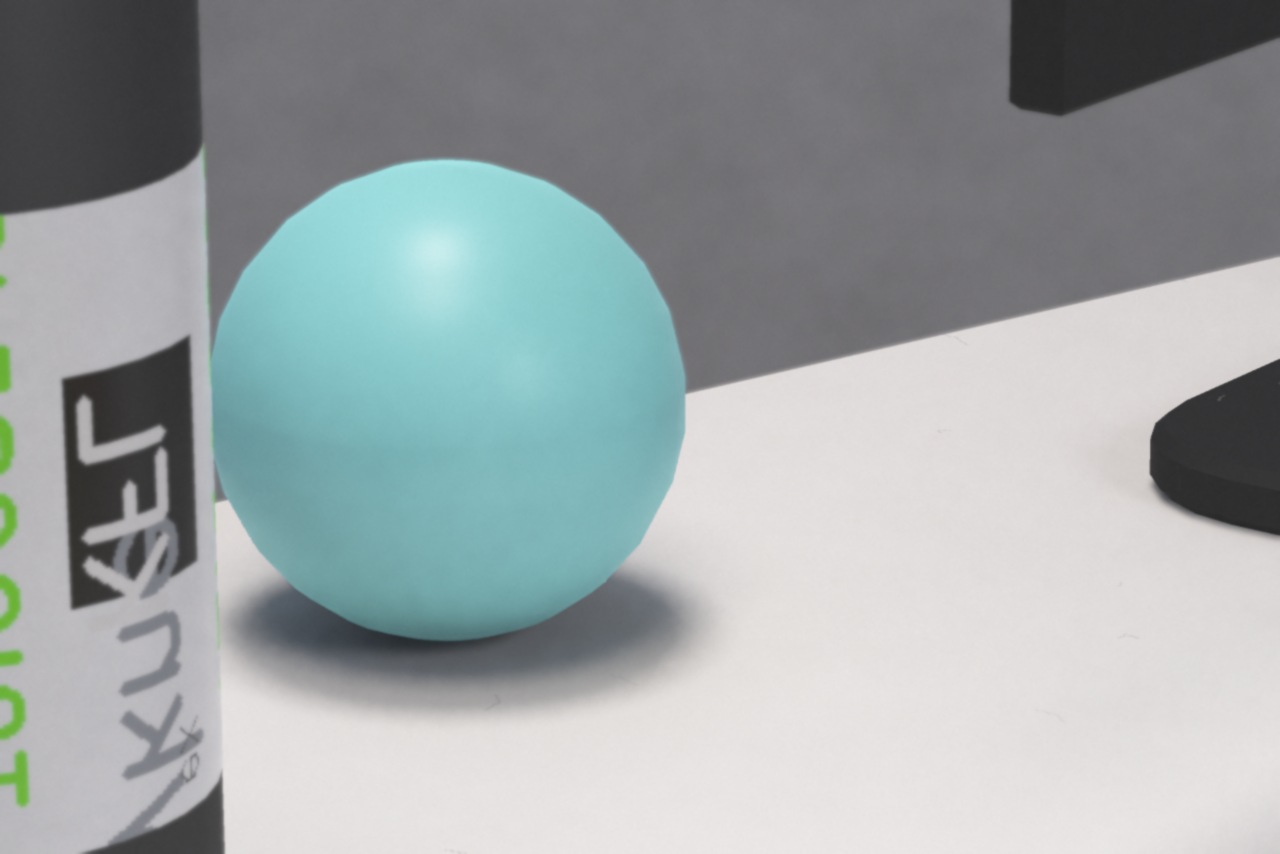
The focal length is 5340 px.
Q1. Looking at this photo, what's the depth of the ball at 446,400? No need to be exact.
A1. 74 centimetres.

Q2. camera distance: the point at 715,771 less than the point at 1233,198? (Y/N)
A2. Y.

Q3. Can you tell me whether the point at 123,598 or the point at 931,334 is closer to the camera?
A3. The point at 123,598.

